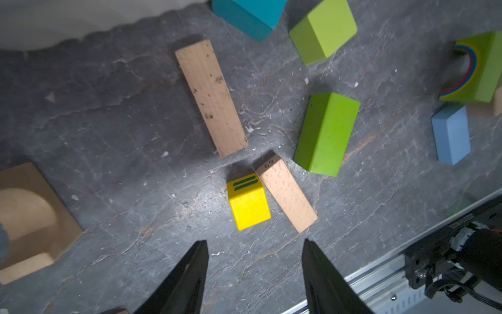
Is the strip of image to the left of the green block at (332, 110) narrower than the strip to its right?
No
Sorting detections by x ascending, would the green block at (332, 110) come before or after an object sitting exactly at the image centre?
After
